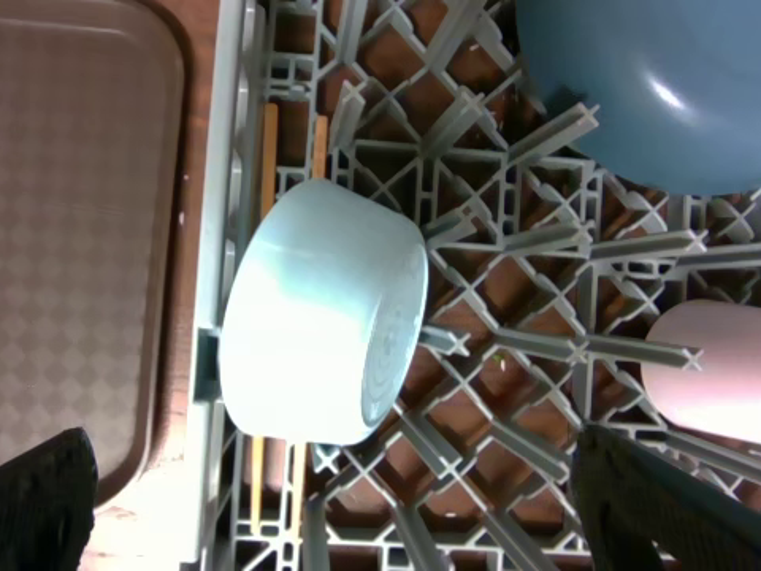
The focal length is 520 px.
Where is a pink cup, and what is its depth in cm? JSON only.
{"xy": [747, 373], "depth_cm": 23.0}
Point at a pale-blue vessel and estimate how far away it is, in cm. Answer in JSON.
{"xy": [324, 310], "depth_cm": 18.0}
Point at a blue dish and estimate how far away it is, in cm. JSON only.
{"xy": [676, 80], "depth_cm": 22.3}
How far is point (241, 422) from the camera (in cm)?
20.2
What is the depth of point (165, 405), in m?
0.305
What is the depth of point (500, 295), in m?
0.311
